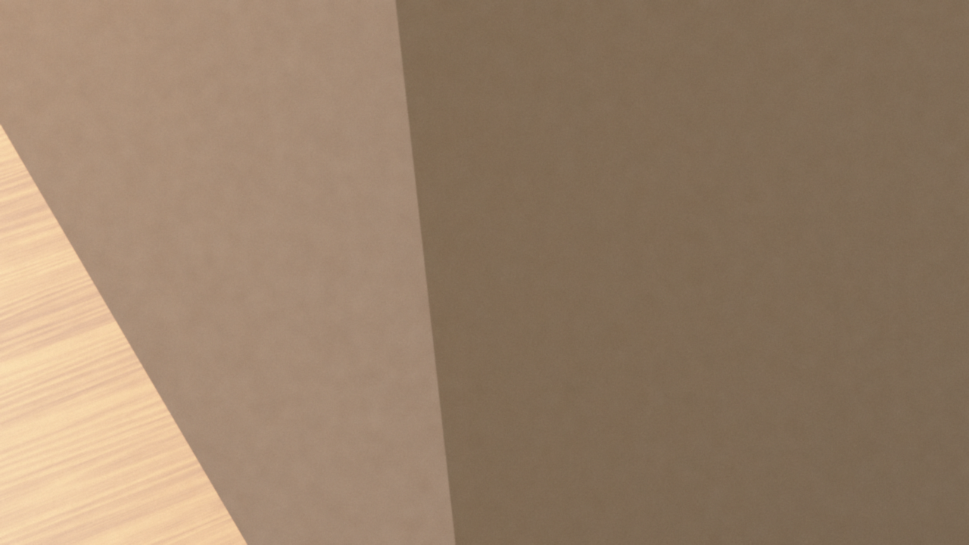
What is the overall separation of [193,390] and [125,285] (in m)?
0.046

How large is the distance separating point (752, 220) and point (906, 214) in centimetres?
2.4

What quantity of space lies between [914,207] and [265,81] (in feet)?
0.305

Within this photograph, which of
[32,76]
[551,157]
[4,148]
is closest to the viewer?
[551,157]

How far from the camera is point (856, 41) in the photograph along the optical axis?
33.0 centimetres

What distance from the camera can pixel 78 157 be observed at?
53.3 centimetres

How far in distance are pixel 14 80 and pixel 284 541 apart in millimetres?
178

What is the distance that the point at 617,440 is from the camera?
0.346 m

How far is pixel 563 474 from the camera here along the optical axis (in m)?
0.345

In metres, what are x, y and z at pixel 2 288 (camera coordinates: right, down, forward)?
(-0.105, 0.003, 0.563)

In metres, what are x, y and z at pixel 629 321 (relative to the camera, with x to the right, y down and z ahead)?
(0.019, 0.006, 0.337)

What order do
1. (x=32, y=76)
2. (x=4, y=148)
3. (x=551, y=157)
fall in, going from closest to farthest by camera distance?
(x=551, y=157) → (x=32, y=76) → (x=4, y=148)

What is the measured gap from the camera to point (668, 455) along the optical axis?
0.351 metres

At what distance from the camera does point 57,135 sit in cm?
55.1

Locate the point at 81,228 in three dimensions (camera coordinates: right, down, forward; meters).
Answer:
(-0.087, -0.009, 0.556)

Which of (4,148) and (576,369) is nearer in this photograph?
(576,369)

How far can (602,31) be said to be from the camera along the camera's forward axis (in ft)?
1.027

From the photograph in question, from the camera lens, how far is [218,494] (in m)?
0.495

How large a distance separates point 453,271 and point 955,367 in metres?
0.084

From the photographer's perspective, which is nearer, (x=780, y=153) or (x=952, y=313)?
(x=780, y=153)

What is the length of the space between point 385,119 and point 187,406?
19.2 cm

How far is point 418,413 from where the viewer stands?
0.342 m
